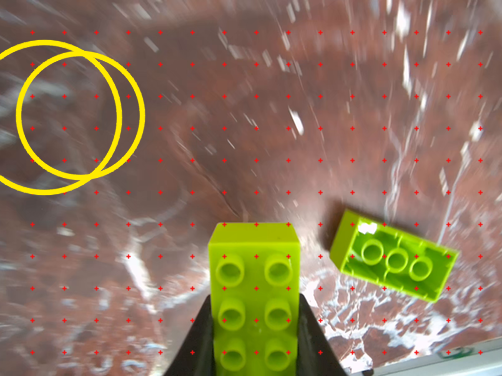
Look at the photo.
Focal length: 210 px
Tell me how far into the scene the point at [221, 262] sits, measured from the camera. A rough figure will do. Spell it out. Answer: Seven centimetres.
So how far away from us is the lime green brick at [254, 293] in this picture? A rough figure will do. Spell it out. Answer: Seven centimetres.
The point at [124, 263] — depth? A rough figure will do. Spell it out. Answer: Fifteen centimetres.
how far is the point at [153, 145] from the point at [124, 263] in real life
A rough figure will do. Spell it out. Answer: Eight centimetres.
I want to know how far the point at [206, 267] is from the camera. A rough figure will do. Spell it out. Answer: Fifteen centimetres.
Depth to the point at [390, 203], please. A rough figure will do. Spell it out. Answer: Fourteen centimetres.
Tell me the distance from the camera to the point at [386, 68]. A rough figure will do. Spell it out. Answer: Thirteen centimetres.
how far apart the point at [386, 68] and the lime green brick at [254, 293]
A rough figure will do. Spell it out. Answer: Fourteen centimetres.
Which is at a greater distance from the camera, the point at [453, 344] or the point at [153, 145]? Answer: The point at [453, 344].
